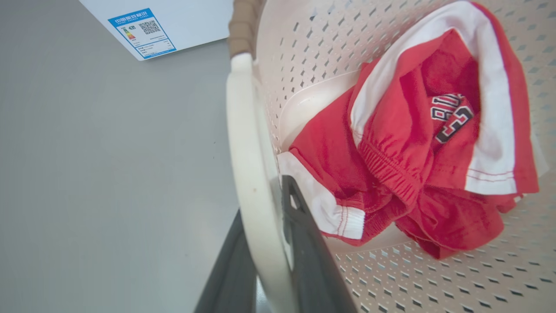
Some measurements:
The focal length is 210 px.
I need to know which of point column 488, row 93 and point column 427, row 226 is farther from the camera.
A. point column 488, row 93 B. point column 427, row 226
Answer: B
I need to know which of point column 462, row 233 and point column 499, row 139 is farther from the camera.
A. point column 462, row 233 B. point column 499, row 139
Answer: A
Compute the depth of point column 372, row 221 in camera coordinates.
A. 4 cm B. 8 cm C. 15 cm D. 2 cm
Answer: C
Point column 477, row 132 is how far from the camera?
A. 22 cm B. 13 cm
Answer: B
what depth is point column 466, row 233 at
A. 31 cm B. 14 cm
Answer: B
Could you work out the distance between point column 477, row 132 and point column 372, row 221?
A. 9 cm B. 19 cm
Answer: A
